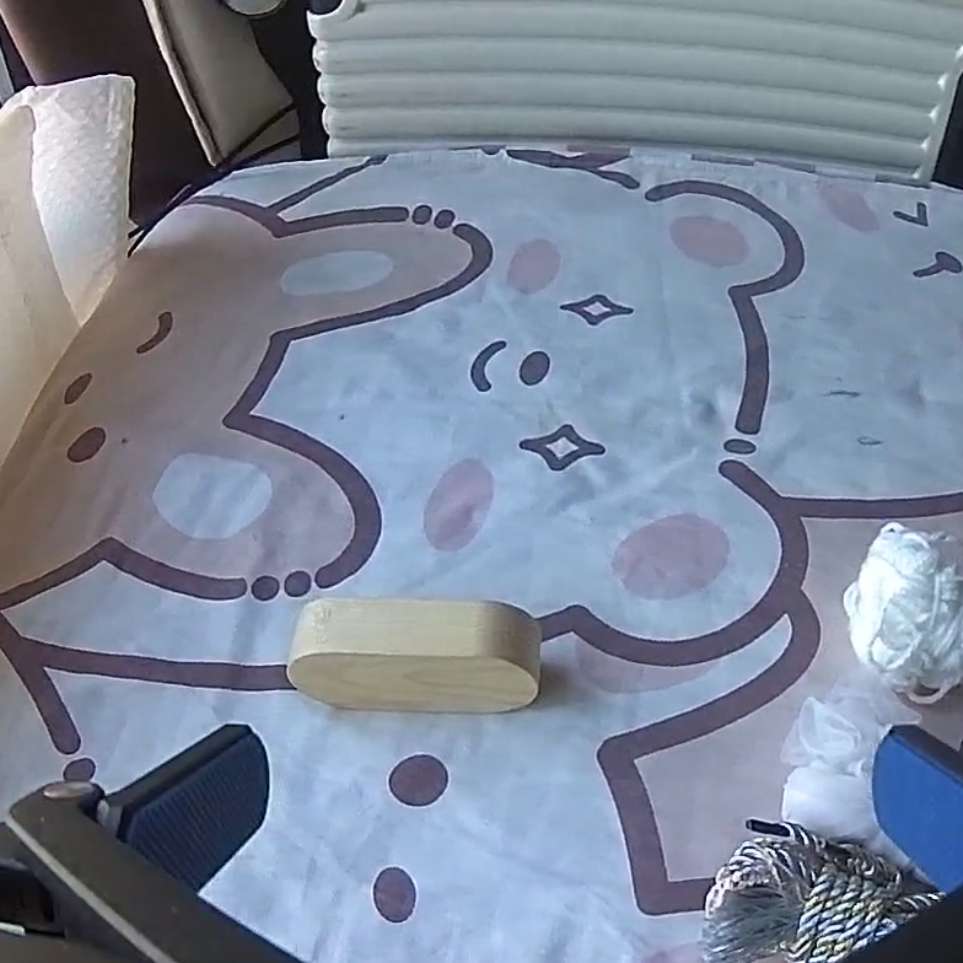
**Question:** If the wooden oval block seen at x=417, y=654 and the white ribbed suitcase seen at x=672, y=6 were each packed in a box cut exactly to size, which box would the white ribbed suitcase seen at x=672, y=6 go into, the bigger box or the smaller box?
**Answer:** the bigger box

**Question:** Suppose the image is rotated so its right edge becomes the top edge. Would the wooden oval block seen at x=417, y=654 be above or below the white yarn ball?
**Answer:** below

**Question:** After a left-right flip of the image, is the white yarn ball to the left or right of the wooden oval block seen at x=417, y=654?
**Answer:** left

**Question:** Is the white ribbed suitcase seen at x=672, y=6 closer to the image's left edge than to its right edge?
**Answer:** no

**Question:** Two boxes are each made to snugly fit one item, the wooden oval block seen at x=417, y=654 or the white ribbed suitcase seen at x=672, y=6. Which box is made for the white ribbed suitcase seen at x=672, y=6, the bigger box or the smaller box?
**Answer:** the bigger box

